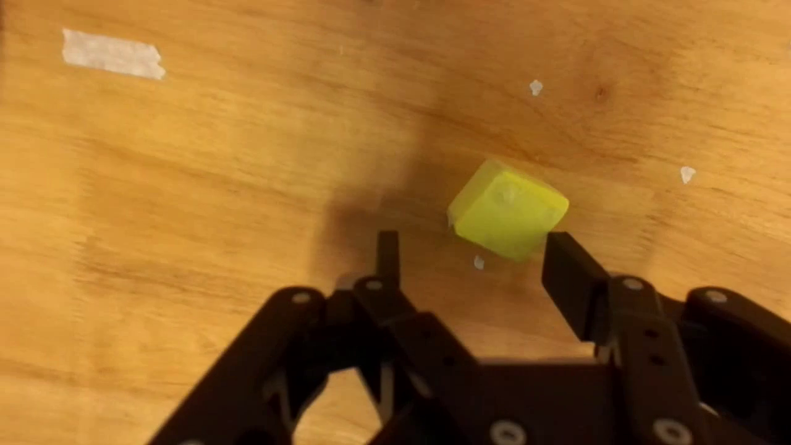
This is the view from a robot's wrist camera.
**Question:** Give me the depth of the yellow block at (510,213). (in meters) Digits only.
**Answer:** 0.175

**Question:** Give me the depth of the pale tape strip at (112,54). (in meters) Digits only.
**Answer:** 0.188

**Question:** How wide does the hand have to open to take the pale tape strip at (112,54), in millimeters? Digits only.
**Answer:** 14

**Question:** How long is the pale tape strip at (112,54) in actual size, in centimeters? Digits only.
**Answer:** 4.1

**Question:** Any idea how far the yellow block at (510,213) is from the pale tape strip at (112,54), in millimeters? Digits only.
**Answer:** 175

